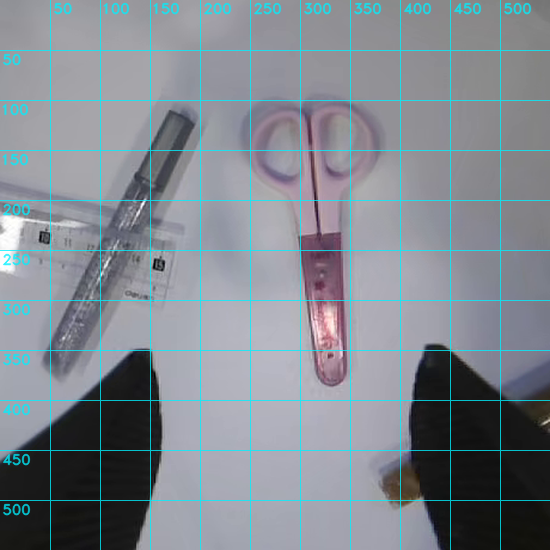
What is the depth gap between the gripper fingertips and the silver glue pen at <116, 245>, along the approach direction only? 0.132 m
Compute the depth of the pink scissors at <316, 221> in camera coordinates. 0.254 m
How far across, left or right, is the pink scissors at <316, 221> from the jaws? right by 0.017 m
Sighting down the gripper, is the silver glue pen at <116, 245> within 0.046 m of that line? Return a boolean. false
